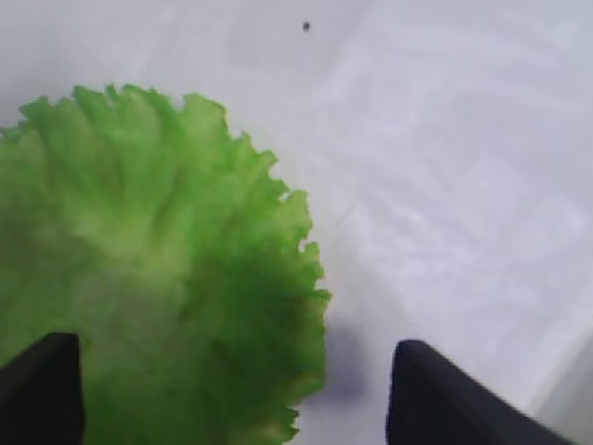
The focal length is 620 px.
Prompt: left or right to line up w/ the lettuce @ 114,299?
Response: left

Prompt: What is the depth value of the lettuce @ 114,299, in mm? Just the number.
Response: 166

